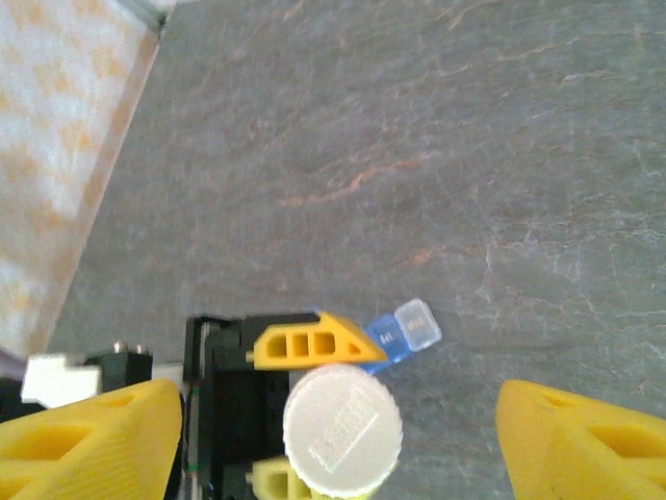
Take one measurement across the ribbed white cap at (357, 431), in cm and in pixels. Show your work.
Physical size ≈ 4.0 cm
Endpoints: (284, 431), (401, 431)
Size in the image = 401 − 284 = 117 px
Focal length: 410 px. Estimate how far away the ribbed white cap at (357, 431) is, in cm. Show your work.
Depth = focal length × physical size ÷ size in the image = 410 × 4.0 ÷ 117 = 14.0 cm
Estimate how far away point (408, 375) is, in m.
0.37
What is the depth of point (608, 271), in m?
0.32
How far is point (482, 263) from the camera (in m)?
0.36
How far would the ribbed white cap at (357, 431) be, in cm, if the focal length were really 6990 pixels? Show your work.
Depth = focal length × physical size ÷ size in the image = 6990 × 4.0 ÷ 117 = 239.0 cm
